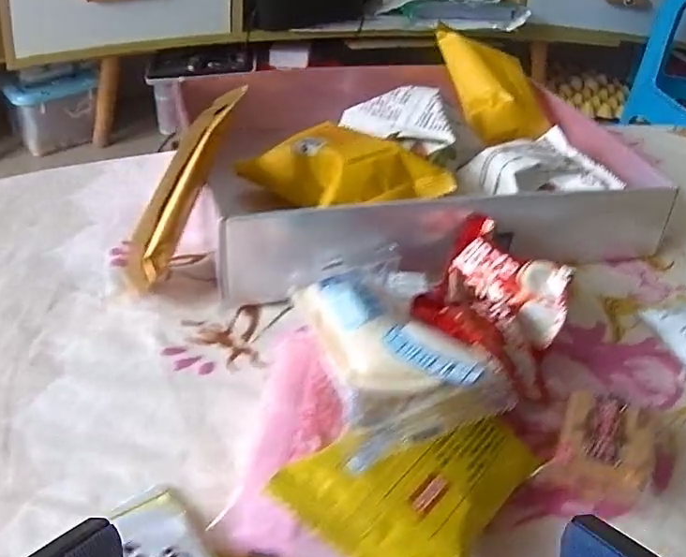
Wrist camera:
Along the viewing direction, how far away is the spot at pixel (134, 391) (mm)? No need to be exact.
It's roughly 275 mm from the lens.
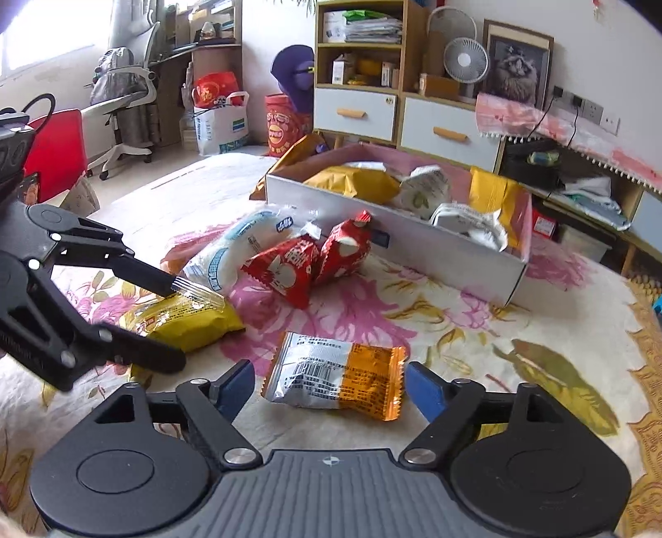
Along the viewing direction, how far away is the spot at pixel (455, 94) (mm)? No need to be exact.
It's roughly 859 mm from the lens.
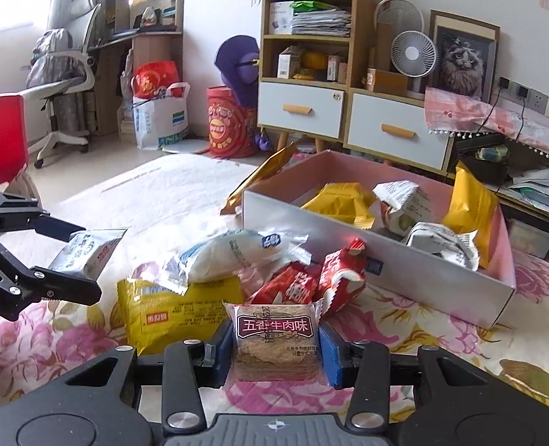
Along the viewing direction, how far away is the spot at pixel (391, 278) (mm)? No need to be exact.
It's roughly 238 mm from the lens.
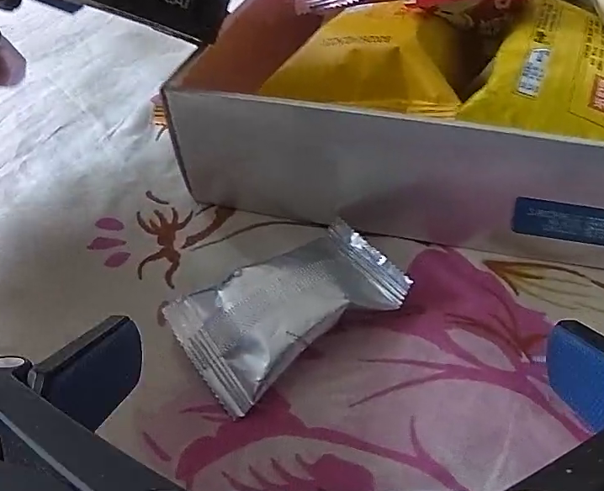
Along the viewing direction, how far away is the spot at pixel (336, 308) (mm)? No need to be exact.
It's roughly 164 mm from the lens.
